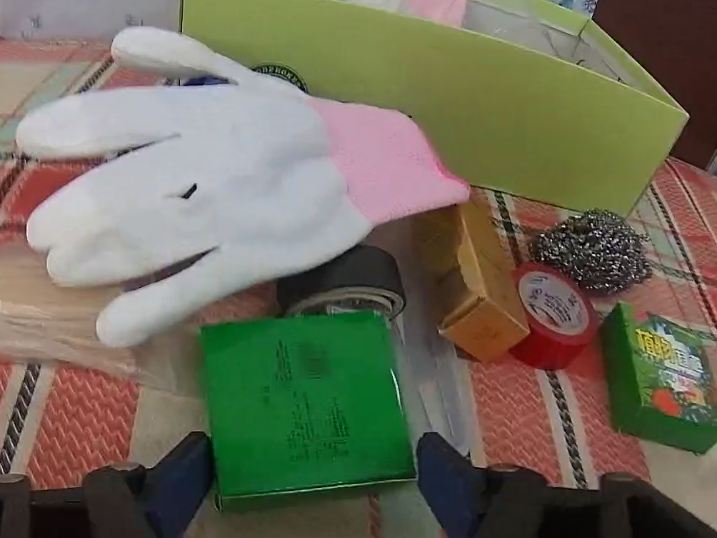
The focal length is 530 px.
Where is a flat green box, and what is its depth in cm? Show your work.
Location: (307, 404)
Edge pixels: (206, 417), (400, 390)
Span in the image = sqrt((400 - 206)^2 + (417 - 390)^2) = 196 px
True span ≈ 6.1 cm
Distance = focal length * true span / span in the image = 530 * 6.1 / 196 = 16.5 cm
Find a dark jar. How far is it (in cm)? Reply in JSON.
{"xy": [343, 289], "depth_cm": 18.0}
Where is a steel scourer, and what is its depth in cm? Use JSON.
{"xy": [593, 257], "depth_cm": 22.2}
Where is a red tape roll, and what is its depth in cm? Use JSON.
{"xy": [553, 325], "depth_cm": 20.5}
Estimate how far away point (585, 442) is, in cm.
19.1
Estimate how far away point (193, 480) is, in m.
0.125
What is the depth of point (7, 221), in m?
0.209
